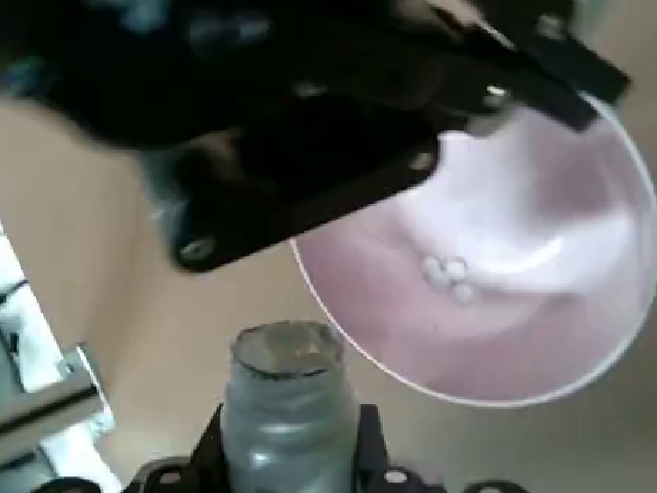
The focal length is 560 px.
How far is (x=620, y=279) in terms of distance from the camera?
0.640 feet

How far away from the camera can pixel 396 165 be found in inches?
4.65

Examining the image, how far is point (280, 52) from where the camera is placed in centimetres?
8.7

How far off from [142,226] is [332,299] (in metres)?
0.24

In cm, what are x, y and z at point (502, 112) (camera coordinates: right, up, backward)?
(3.7, 2.9, -11.9)

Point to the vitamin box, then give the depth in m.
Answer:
(283, 453), 0.115 m

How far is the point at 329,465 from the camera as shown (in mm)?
118

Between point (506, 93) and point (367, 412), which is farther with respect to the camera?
point (367, 412)

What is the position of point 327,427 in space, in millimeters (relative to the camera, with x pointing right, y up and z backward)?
(0, -39, -117)

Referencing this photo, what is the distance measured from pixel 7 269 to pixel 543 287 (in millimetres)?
486

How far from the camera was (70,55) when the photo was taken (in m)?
0.08

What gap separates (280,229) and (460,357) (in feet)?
0.49

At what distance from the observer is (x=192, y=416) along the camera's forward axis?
0.44 m

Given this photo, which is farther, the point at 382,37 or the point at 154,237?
the point at 154,237

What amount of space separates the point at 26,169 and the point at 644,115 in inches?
18.82

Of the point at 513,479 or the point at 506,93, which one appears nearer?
the point at 506,93

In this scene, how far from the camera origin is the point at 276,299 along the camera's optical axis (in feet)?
1.27

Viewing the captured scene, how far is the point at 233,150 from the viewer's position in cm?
10.7
